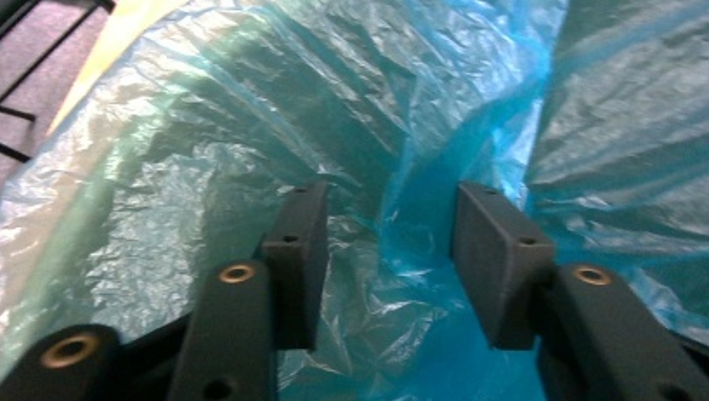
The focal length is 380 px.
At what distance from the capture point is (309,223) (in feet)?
0.277

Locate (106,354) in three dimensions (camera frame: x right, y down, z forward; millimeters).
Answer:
(-35, 22, 54)

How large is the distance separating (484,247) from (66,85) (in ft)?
5.124

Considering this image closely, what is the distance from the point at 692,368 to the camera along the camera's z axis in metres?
0.049

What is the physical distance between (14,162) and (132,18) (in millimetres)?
1169

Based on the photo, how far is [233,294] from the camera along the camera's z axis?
65 mm

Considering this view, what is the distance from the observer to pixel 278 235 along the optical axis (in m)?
0.079

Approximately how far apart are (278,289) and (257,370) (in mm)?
28

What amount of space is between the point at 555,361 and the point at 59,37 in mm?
1569

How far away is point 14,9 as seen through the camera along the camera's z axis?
73.6cm

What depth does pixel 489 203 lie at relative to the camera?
0.305 feet

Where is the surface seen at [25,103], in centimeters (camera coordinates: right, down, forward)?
(-109.5, -32.3, 125.0)

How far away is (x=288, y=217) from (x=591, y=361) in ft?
0.207

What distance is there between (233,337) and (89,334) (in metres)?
0.023

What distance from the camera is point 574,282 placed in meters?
0.067

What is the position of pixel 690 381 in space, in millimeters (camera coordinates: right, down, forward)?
(42, 23, 47)

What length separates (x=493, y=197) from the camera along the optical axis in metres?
0.098

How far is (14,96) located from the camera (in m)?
1.270
